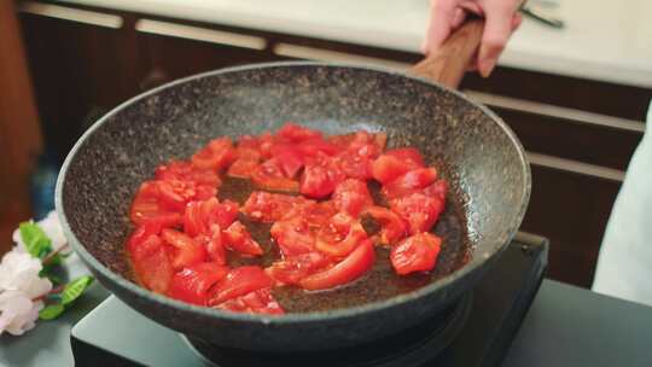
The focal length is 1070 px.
How far does the pan rim extend at its longest? I need it in centimeters. Use a full sentence. The longest visible dimension of the pan rim is 24.3cm.
From this vantage point, how far off is the chopped tomato @ (343, 269)? I need it in centimeters. Use a full sentence. The range from the camera to the chopped tomato @ (343, 269) is 65.7cm.
